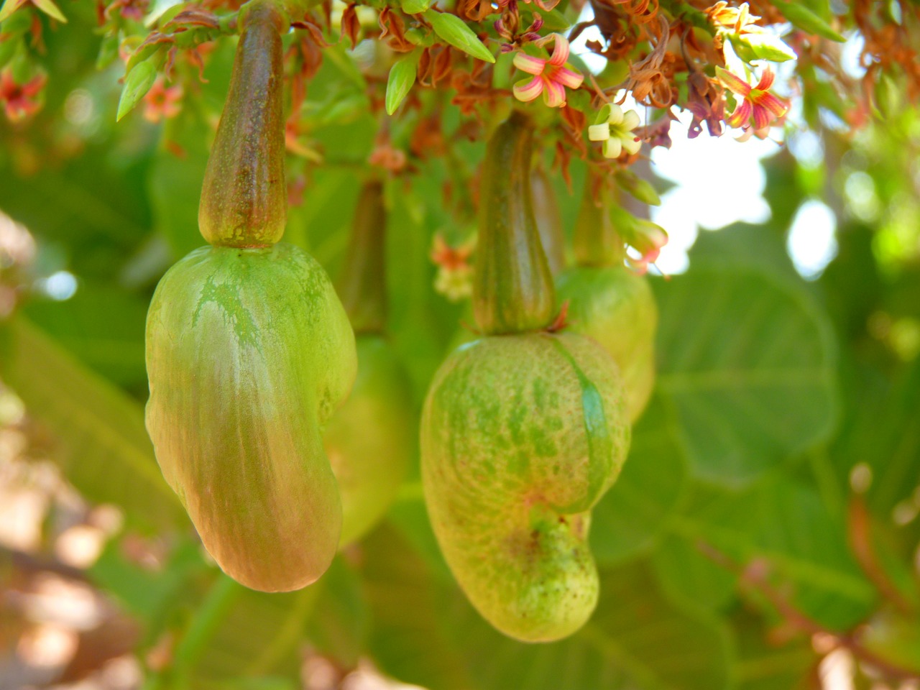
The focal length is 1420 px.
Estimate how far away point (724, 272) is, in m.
0.357
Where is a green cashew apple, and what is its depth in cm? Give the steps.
Position in the image: (521, 426)
Edges: (513, 117), (528, 640)
Apparent size = √((528 - 513)² + (640 - 117)²) = 523 px
Physical size ≈ 6.6 cm
Depth = focal length · physical size / apparent size = 1420 · 6.6 / 523 = 17.9 cm
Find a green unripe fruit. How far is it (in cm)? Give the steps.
Position in the image: (251, 406)
Edges: (235, 249), (270, 591)
Apparent size = √((270 - 235)² + (591 - 249)²) = 344 px
Physical size ≈ 3.8 cm
Depth = focal length · physical size / apparent size = 1420 · 3.8 / 344 = 15.7 cm
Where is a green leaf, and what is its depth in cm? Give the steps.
Position in the image: (743, 369)
Edges: (716, 266), (769, 466)
Apparent size = √((769 - 716)² + (466 - 266)²) = 207 px
Physical size ≈ 5.2 cm
Depth = focal length · physical size / apparent size = 1420 · 5.2 / 207 = 35.7 cm
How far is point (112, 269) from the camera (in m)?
0.446
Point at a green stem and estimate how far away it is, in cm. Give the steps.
Position in the image: (509, 239)
Edges: (512, 114), (513, 331)
Apparent size = √((513 - 512)² + (331 - 114)²) = 217 px
Physical size ≈ 2.9 cm
Depth = focal length · physical size / apparent size = 1420 · 2.9 / 217 = 19.0 cm
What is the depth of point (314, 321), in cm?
16.2
